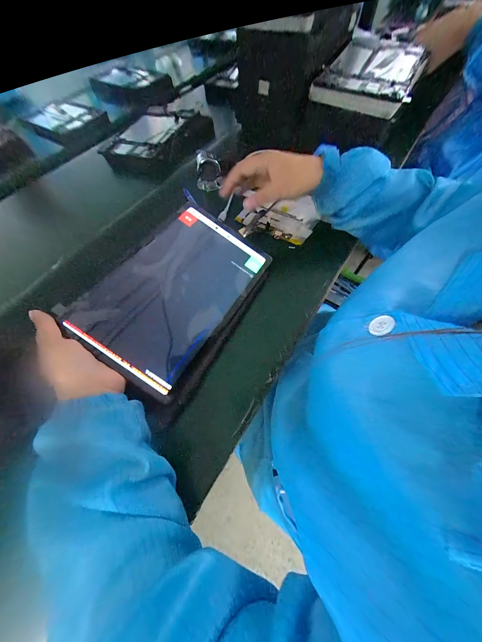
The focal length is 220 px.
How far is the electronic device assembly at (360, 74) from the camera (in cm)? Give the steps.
Opposite edges: (317, 75), (410, 101)
Real size ≈ 17.8 cm
Size in pixels = √((410 - 317)² + (101 - 75)²) = 97 px
Depth = focal length × real size / size in pixels = 220 × 17.8 / 97 = 40.4 cm
